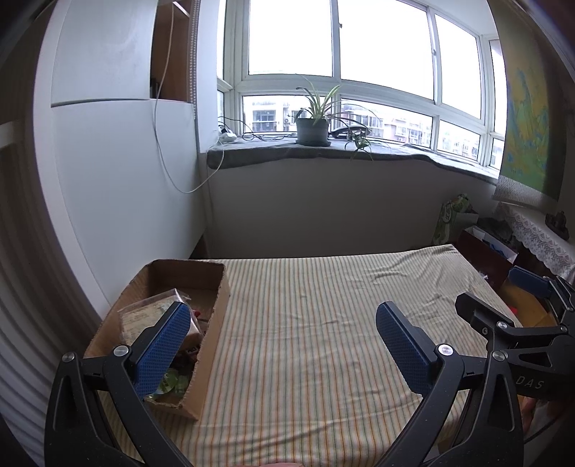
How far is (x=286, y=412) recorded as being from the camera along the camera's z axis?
8.16 inches

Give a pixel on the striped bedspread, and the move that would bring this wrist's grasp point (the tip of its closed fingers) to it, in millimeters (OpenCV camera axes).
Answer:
(323, 323), offset (65, 101, 205)

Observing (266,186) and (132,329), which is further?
(266,186)

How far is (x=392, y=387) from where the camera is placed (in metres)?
0.223

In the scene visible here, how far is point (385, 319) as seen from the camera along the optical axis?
0.097 metres

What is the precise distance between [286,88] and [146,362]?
62.67 inches

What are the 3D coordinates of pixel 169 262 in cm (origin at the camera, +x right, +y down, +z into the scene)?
(-21.4, 4.3, 37.5)

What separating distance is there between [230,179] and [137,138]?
451mm

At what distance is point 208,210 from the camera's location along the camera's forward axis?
0.873 metres

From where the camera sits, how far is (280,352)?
287mm

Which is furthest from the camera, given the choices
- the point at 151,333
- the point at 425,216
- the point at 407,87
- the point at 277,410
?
the point at 407,87

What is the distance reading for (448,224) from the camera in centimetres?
83.9

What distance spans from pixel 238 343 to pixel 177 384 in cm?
11.4

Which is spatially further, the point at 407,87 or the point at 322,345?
the point at 407,87

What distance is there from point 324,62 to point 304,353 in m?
1.658

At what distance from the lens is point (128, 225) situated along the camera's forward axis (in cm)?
38.0

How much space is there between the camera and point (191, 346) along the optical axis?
25.2cm

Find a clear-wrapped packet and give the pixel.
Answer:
(151, 312)

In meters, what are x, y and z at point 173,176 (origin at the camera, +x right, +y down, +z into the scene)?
(-0.327, -0.187, 0.579)

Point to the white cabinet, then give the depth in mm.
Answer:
[118, 172], 333 mm
